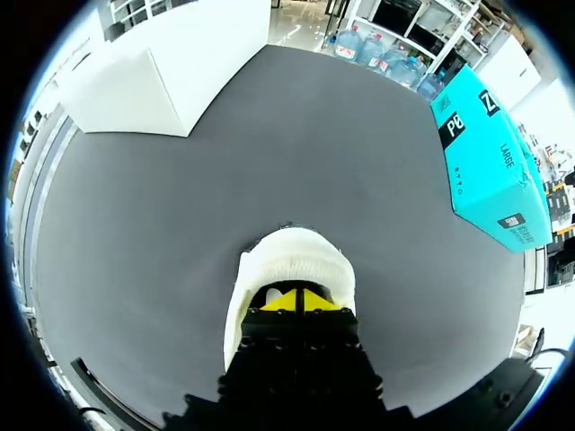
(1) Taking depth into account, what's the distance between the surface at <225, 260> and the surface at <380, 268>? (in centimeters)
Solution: about 16.2 centimeters
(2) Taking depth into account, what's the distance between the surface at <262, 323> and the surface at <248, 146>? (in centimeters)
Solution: about 19.0 centimeters
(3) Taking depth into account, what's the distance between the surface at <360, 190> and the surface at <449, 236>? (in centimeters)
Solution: about 16.6 centimeters
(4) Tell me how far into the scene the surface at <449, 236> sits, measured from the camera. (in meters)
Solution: about 0.220 meters
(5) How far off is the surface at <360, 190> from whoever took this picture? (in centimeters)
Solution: about 21.0 centimeters
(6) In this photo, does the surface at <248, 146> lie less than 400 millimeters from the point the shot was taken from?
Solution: yes
